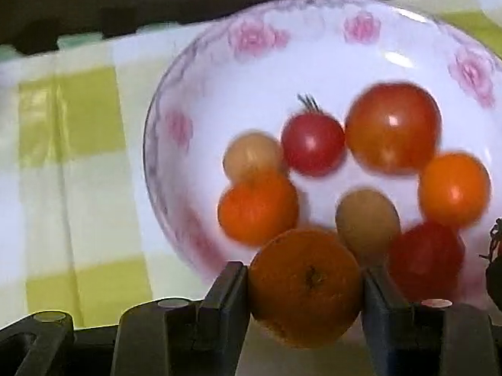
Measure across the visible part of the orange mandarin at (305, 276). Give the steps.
Real size ≈ 3.3 cm
Edge pixels: (301, 229), (311, 347)
Size in the image = √((311 − 301)² + (347 − 229)²) = 118 px
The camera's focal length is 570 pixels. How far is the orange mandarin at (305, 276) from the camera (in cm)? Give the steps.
Depth = focal length × real size ÷ size in the image = 570 × 3.3 ÷ 118 = 15.9 cm
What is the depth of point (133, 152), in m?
0.268
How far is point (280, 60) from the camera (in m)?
0.293
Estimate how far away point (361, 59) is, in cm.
30.2
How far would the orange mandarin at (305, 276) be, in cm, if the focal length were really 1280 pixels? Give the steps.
Depth = focal length × real size ÷ size in the image = 1280 × 3.3 ÷ 118 = 35.8 cm
